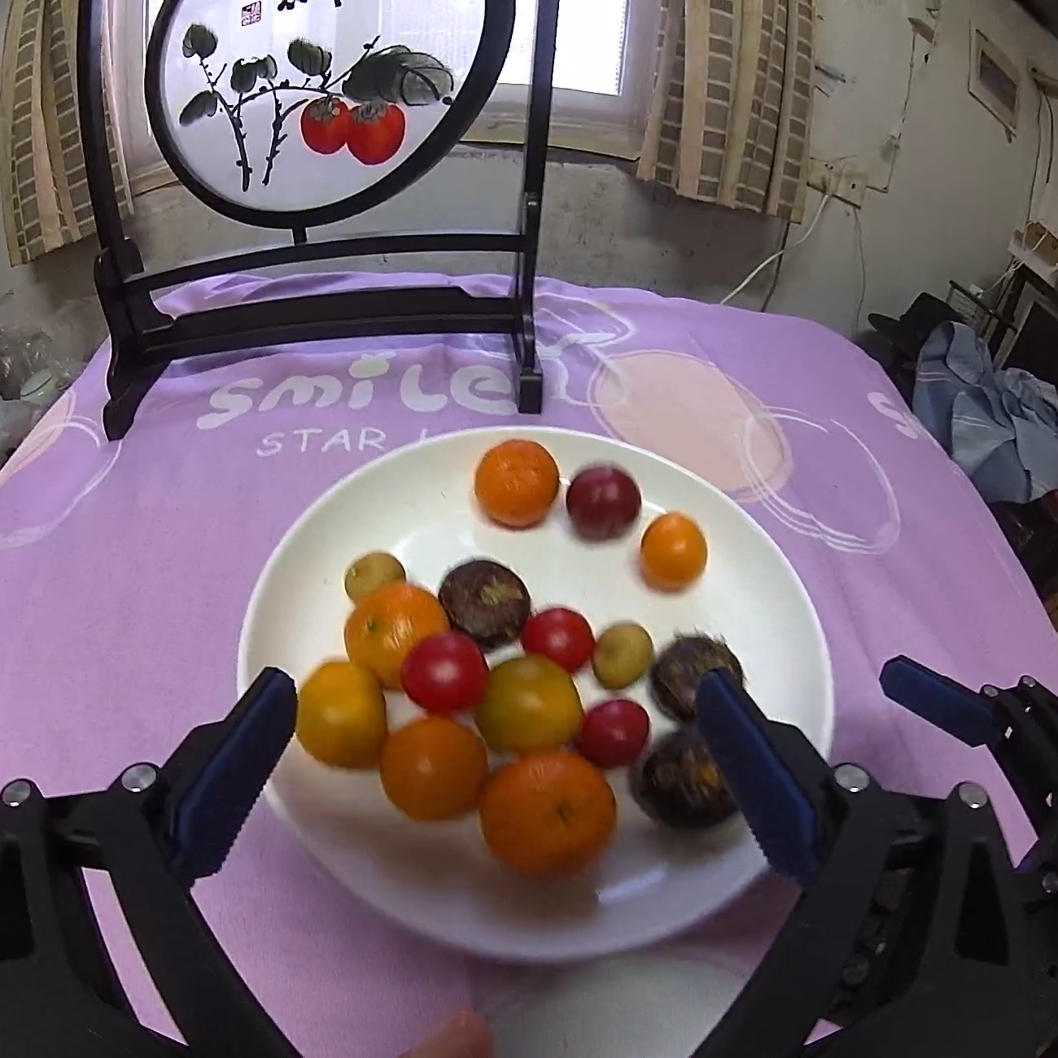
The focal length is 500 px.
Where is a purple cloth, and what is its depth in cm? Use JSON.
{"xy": [79, 630], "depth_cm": 20.2}
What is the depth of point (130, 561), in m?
0.235
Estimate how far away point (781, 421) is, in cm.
34.7
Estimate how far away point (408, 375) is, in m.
0.360
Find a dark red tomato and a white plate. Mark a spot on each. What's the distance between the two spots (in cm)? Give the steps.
Dark red tomato: at (445, 670), depth ~ 15.9 cm
White plate: at (436, 880), depth ~ 14.5 cm
Difference in the image plane ~ 7.7 cm
Depth difference = 15.9 - 14.5 = 1.4 cm
Distance = sqrt(difference in the image plane**2 + depth difference**2) = sqrt(7.7**2 + 1.4**2) = 7.8 cm
